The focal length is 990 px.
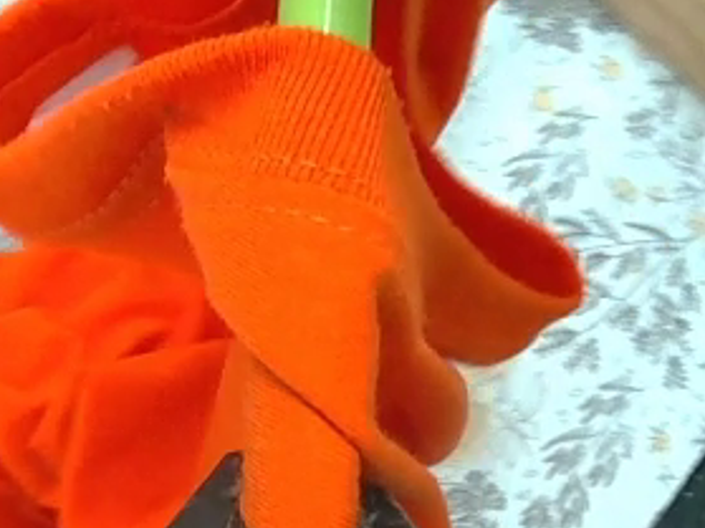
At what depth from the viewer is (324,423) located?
109mm

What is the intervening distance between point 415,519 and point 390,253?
35 millimetres

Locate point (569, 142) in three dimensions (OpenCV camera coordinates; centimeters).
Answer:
(11.1, -6.1, 52.2)

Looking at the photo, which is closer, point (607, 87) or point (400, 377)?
point (400, 377)

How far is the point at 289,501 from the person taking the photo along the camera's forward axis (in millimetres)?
106

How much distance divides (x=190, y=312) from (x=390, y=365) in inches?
10.88

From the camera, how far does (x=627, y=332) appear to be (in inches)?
19.53

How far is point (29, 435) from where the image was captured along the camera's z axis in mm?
376

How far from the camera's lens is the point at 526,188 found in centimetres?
50.6

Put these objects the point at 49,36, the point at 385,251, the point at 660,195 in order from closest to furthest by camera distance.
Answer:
the point at 385,251, the point at 49,36, the point at 660,195

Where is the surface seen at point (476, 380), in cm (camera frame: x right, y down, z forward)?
(5.8, 5.5, 46.6)

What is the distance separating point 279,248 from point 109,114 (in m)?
0.033

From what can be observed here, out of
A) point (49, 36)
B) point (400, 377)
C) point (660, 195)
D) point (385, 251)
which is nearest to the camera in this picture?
point (385, 251)

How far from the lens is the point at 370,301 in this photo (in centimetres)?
11.3

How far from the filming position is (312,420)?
0.109 meters

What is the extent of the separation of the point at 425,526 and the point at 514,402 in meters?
0.347

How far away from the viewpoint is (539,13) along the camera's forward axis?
1.776ft

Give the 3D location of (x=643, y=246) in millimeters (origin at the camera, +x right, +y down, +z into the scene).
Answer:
(148, -8, 514)

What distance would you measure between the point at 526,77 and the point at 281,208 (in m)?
0.434

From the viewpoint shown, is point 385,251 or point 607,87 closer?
point 385,251

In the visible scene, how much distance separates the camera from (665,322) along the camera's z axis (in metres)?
0.504

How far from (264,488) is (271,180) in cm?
3.5

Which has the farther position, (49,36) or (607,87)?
(607,87)
